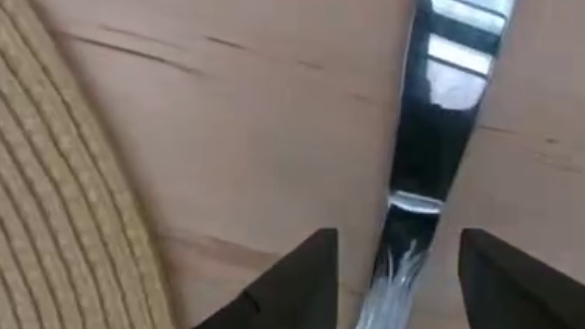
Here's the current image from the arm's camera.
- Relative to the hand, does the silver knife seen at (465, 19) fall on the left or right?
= right
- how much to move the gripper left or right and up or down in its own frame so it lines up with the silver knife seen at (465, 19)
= 1.3 cm to the right, 4.6 cm up
